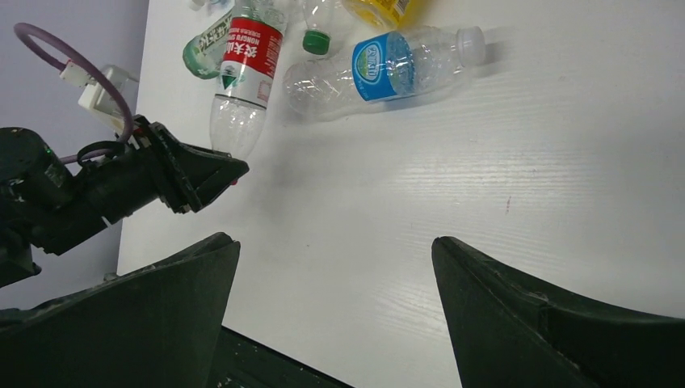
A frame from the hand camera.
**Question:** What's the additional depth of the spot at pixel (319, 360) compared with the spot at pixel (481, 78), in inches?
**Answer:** Approx. 3.4 inches.

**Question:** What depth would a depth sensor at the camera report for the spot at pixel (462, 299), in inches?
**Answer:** Approx. 4.4 inches.

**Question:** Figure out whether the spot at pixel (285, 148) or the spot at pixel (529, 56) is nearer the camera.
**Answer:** The spot at pixel (529, 56).

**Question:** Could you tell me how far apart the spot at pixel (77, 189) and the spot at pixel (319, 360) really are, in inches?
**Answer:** Approx. 12.3 inches.

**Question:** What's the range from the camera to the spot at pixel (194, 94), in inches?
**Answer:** Approx. 25.3 inches.

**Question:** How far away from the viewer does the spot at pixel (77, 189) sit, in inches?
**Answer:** Approx. 12.1 inches.

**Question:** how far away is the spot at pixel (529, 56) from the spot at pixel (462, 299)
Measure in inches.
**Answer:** Approx. 11.0 inches.

